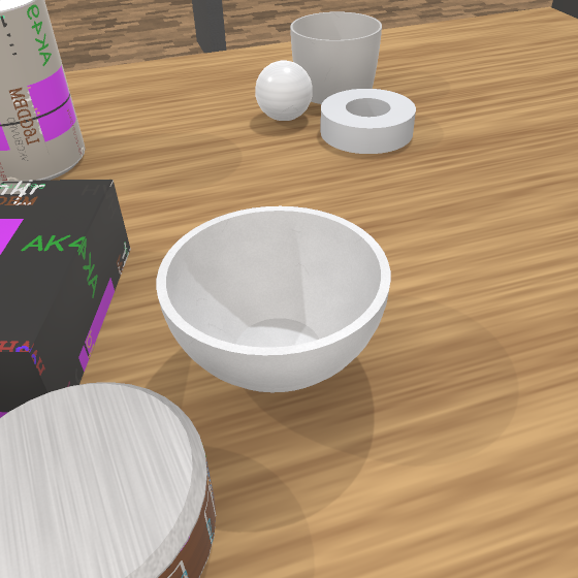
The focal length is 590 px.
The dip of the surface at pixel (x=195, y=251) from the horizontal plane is 83°.
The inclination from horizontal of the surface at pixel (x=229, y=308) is 49°.
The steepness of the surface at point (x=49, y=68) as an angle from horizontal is 90°.
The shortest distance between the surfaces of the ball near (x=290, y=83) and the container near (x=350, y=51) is 1.2 cm.
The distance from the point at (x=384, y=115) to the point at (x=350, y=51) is 6.7 cm.
